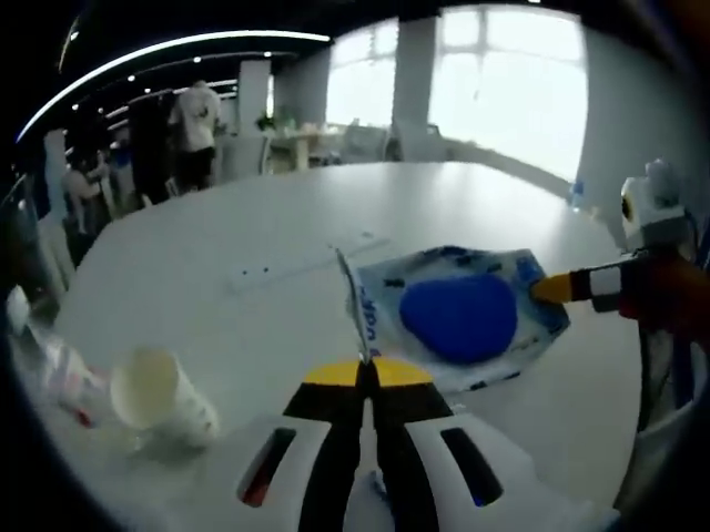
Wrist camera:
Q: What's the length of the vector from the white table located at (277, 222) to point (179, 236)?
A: ~23.5 centimetres
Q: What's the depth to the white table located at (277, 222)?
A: Looks like 46.2 centimetres.
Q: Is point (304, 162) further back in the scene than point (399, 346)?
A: yes
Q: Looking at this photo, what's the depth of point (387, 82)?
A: 253.8 centimetres, roughly.
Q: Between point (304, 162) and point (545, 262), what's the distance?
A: Just about 338.5 centimetres.
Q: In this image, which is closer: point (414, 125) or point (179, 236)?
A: Looks like point (179, 236).
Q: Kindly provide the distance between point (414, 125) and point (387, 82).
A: Best guess: 203.6 centimetres.
